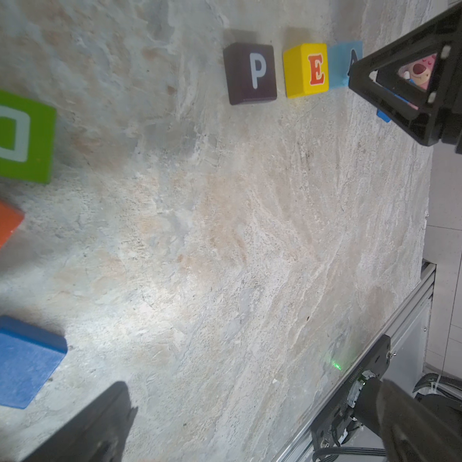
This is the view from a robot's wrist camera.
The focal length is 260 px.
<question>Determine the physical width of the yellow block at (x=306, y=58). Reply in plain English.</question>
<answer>3 cm wide.</answer>
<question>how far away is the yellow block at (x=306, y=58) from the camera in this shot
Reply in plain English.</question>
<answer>Looks like 17 cm.</answer>
